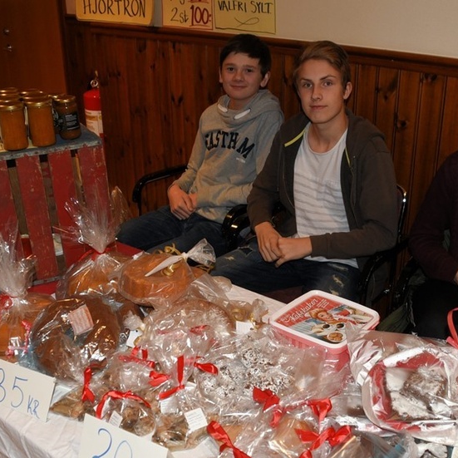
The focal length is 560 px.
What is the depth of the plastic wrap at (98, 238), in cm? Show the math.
Opposite edges: (113, 188), (108, 294)
Physical size ≈ 32.3 cm
Apparent size = √((113 - 108)² + (294 - 188)²) = 106 px
Depth = focal length · physical size / apparent size = 560 · 32.3 / 106 = 170.6 cm
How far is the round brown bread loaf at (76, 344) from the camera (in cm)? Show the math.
Opposite edges: (29, 338), (122, 338)
Physical size ≈ 22.4 cm
Apparent size = 122 - 29 = 93 px
Depth = focal length · physical size / apparent size = 560 · 22.4 / 93 = 134.9 cm
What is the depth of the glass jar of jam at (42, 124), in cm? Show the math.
Opposite edges: (38, 97), (44, 147)
Physical size ≈ 15.7 cm
Apparent size = √((44 - 38)² + (147 - 97)²) = 50 px
Depth = focal length · physical size / apparent size = 560 · 15.7 / 50 = 175.8 cm
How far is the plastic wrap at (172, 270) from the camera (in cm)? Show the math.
Opposite edges: (117, 283), (215, 261)
Physical size ≈ 27.5 cm
Apparent size = √((215 - 117)² + (283 - 261)²) = 100 px
Depth = focal length · physical size / apparent size = 560 · 27.5 / 100 = 154.0 cm
